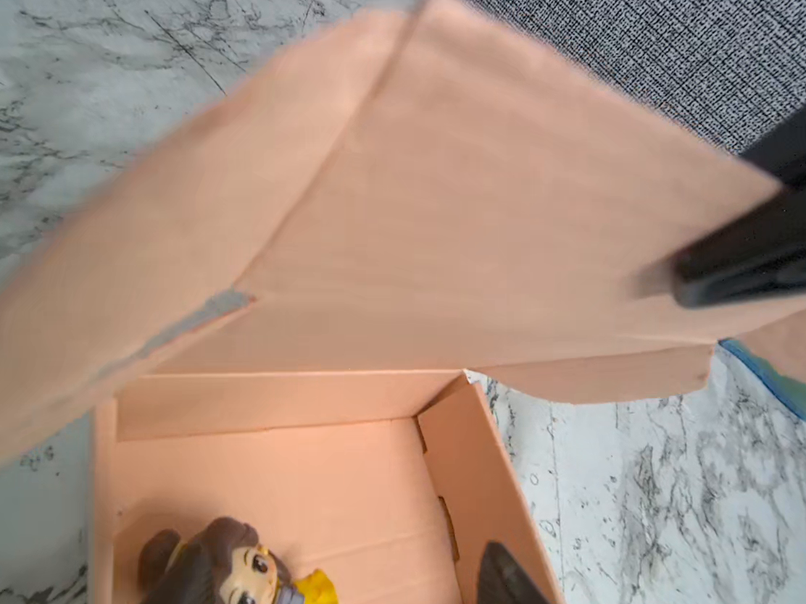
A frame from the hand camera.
Q1. From fingertips to the paper box near <425, 208>, what's the distance (cm)? A rough figure will do. Leave out the unit.
A1. 7

